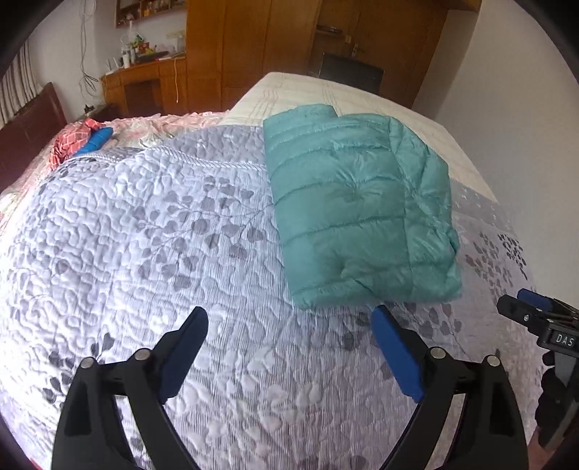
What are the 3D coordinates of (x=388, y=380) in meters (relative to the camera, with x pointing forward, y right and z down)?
(0.210, 0.114, 0.154)

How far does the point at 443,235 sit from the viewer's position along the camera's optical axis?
0.685 feet

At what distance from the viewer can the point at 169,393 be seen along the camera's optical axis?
6.1cm

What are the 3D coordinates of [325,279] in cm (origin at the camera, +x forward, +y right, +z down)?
(20.5, 3.3, 2.9)

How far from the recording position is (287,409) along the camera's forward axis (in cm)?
18.5

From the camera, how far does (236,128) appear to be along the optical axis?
409 mm

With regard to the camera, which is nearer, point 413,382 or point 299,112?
point 413,382

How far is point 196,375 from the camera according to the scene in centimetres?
19.1

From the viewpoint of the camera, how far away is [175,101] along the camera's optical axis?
1.703 metres

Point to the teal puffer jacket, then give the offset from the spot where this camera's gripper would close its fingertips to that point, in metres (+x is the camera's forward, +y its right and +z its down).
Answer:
(362, 213), offset (0.086, 0.073, -0.069)

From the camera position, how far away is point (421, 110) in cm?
175.0

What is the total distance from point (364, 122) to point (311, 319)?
0.274 metres

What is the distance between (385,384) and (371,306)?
10.2 cm

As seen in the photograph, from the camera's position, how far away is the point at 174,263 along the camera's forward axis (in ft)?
0.838

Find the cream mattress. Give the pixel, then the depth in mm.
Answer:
[325,94], 686 mm

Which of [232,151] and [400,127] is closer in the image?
[400,127]

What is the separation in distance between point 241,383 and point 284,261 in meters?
0.141

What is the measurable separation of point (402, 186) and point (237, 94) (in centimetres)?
210.7

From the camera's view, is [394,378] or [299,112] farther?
[299,112]
